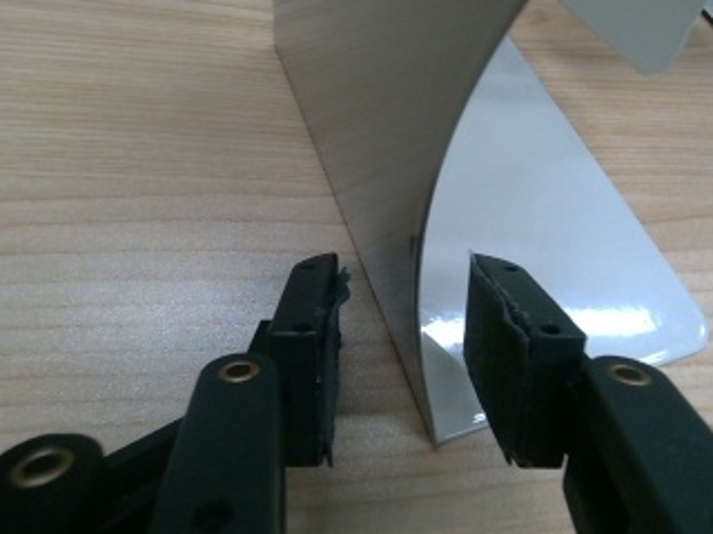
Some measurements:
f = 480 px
Find the real distance, not the image one, between pixel (333,243) and pixel (221,479). [cm] Return JSON. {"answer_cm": 8.2}
Find the real distance, not the image one, between pixel (562,110) and pixel (70,199). [cm] Return JSON. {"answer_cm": 15.5}
Find the real distance, not the image one, between pixel (533,83) and pixel (362,190). [cm] Return JSON. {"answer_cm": 10.0}
Quick one: depth of pixel (616,414), in cm? Return JSON. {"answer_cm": 5.8}
